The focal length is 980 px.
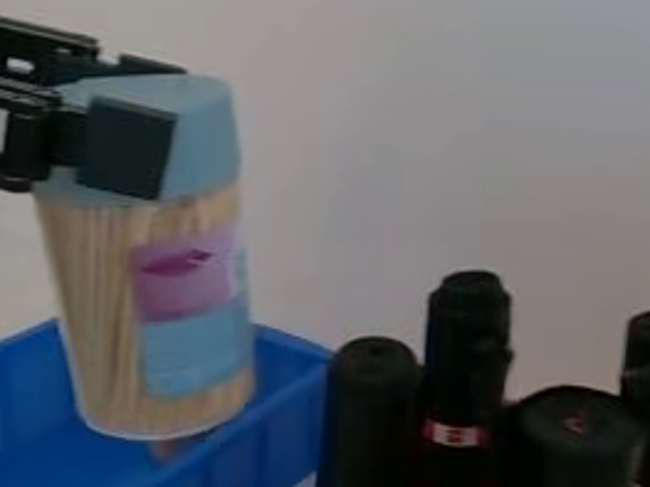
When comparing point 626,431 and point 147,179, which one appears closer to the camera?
point 147,179

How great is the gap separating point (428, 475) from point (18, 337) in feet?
0.854

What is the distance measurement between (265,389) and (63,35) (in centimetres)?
36.8

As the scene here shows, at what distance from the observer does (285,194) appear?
0.712 metres

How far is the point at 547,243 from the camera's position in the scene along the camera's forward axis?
598 millimetres

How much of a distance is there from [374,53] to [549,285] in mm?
186

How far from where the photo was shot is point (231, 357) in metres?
0.241

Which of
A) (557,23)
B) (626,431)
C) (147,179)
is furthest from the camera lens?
(557,23)

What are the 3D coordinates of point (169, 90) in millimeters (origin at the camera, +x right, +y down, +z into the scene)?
(-37, -36, 232)

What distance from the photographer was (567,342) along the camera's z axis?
0.609 m

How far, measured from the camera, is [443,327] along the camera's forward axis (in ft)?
1.450

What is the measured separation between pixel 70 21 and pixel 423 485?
0.501 meters

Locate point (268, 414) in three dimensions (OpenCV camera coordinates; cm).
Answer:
(-3.0, 9.1, 51.5)

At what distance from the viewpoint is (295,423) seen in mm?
544

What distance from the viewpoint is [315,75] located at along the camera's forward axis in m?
0.665

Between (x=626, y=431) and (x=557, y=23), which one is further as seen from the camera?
(x=557, y=23)

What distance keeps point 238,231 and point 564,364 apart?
425 millimetres

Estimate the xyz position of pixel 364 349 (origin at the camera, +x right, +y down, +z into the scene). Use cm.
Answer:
(1.5, 4.1, 37.4)

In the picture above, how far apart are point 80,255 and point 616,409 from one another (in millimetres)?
206

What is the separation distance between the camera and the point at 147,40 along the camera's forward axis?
74.6cm

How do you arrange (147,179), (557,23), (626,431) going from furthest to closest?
1. (557,23)
2. (626,431)
3. (147,179)

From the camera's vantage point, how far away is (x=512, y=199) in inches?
23.75
